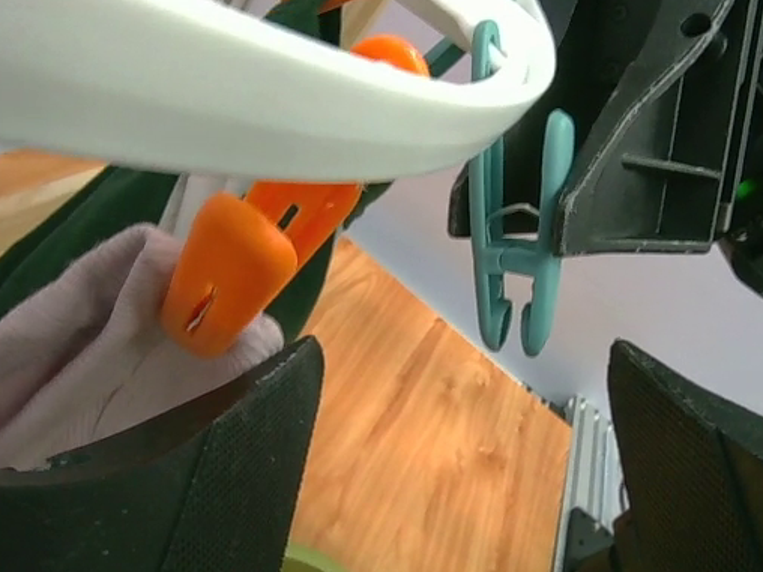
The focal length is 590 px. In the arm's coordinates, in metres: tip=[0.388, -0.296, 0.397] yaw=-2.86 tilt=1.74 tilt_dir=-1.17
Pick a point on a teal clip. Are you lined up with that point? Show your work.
Teal clip: at (499, 255)
Going straight down, the gripper lands at: (463, 359)
Offset right in the picture ≈ -0.010 m, ignoring height (the point only appears right of the landing spot because of the viewpoint)
Offset up in the picture ≈ 0.004 m
Picture right, in the arm's axes = (cos(yaw), sin(yaw)) = (cos(-2.86), sin(-2.86)) = (-0.961, -0.278)
Picture up, in the arm's axes = (-sin(yaw), cos(yaw)) = (0.278, -0.961)
Move = offset right × picture right + offset up × picture up = -0.010 × (-0.961, -0.278) + 0.004 × (0.278, -0.961) = (0.011, -0.001) m
Target = tip + move = (0.388, -0.296) + (0.011, -0.001) = (0.399, -0.297) m
Distance to move = √(0.011² + (-0.001)²) = 0.011 m
Lined up (within 0.02 m)? 0.011 < 0.02, so yes
